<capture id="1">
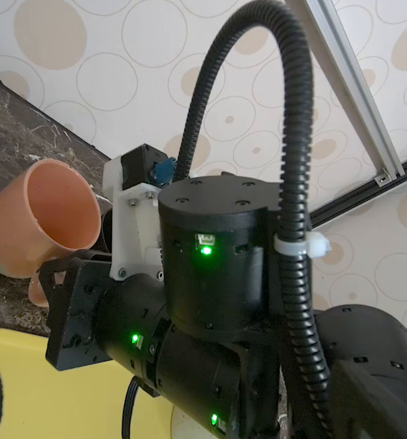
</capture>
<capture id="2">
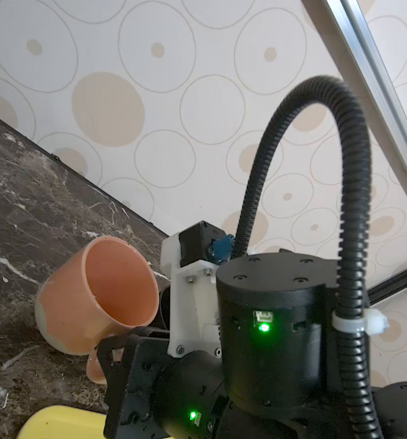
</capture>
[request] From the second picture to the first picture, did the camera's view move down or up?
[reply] Down
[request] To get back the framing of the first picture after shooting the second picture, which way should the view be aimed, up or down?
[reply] Down
